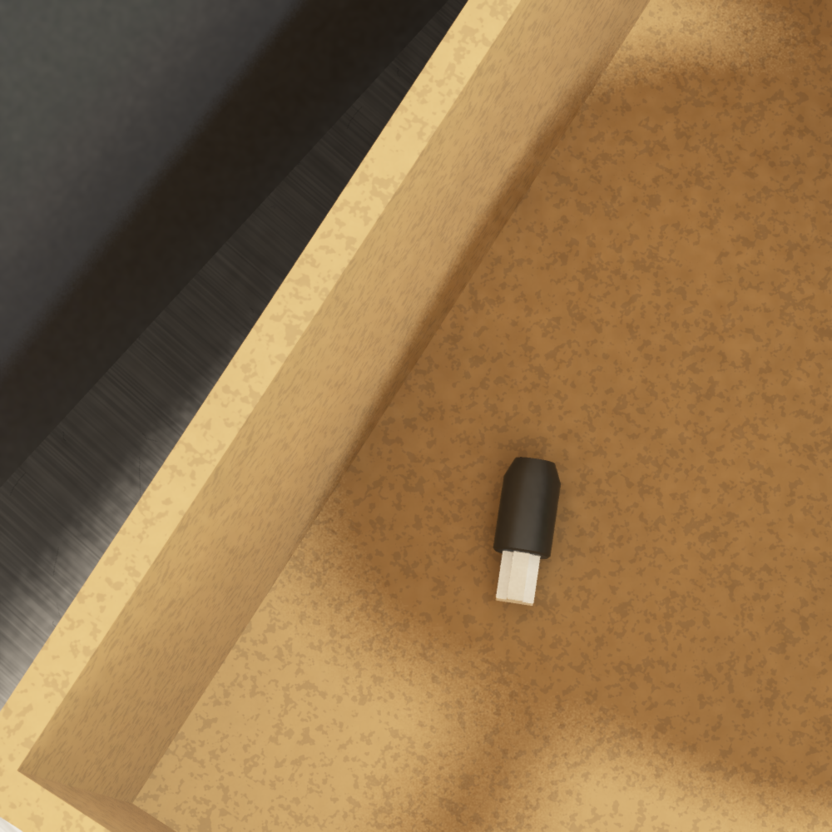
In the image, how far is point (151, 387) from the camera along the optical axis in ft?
2.647

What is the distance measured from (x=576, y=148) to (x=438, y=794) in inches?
8.27

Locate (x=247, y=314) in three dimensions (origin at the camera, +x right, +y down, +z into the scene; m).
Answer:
(-0.054, -0.032, 0.811)

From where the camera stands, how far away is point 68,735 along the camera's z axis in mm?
603

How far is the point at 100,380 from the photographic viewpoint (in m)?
0.807

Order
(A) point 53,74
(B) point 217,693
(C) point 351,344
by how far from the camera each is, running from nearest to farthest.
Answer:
(A) point 53,74 < (C) point 351,344 < (B) point 217,693

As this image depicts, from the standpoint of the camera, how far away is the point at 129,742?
2.299 feet

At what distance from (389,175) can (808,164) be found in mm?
261

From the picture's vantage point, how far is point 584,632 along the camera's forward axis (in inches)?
31.03

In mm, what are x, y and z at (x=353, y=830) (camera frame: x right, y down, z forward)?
(-19, 127, 778)

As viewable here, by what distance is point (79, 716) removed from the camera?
0.602 meters

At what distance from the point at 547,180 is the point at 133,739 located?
23.2cm

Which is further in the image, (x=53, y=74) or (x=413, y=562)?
(x=413, y=562)

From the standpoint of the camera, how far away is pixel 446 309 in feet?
2.613

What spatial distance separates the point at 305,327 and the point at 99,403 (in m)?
0.234

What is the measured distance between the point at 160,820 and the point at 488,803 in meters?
0.100

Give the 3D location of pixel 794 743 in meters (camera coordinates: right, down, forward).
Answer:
(0.116, 0.100, 0.781)

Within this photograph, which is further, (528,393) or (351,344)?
(528,393)

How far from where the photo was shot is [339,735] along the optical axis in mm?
783

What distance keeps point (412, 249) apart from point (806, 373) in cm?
18.9

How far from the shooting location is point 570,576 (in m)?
0.791

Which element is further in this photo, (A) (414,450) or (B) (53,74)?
(A) (414,450)

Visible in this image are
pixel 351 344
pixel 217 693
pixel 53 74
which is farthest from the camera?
pixel 217 693
